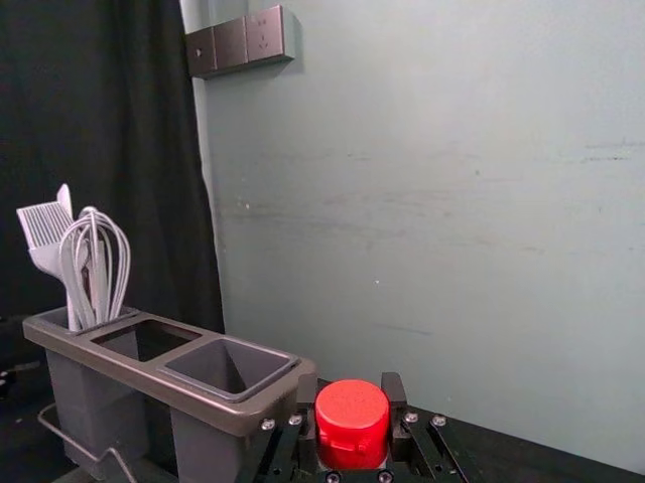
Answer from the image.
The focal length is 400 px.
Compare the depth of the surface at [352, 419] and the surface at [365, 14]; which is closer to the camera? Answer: The surface at [352, 419]
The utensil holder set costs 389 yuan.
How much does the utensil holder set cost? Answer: The utensil holder set costs 389 yuan.
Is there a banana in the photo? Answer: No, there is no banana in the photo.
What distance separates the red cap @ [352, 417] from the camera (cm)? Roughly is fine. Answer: 14 cm
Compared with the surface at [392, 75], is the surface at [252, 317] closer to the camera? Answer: No
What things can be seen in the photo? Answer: There is a grey holder with white kitchen utensils, a black curtain, a pale wall with a switch and socket panel, and a black gripper with a round red object.
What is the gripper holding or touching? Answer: A round red object
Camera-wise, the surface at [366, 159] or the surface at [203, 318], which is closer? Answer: The surface at [366, 159]
